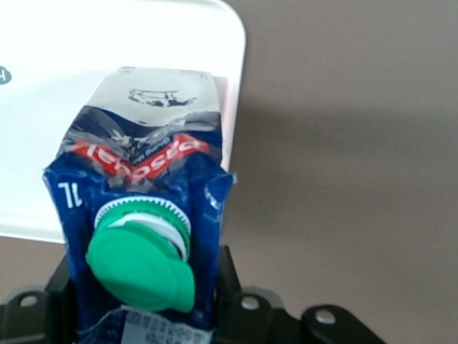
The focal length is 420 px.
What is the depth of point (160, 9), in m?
0.333
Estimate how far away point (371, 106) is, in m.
0.342
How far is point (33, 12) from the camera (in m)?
0.341
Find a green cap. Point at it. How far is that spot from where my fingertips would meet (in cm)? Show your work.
Where the fingertips would meet: at (152, 269), depth ~ 16.4 cm
Green cap: at (137, 256), depth ~ 12.0 cm
Ahead = object depth - fingertip depth = 12.0 - 16.4 = -4.4 cm
Right of the fingertips ~ -0.1 cm
Down from the fingertips ~ -2.0 cm
Distance = sqrt(ahead**2 + right**2 + down**2) = sqrt((-4.4)**2 + (-0.1)**2 + (-2.0)**2) = 4.8 cm
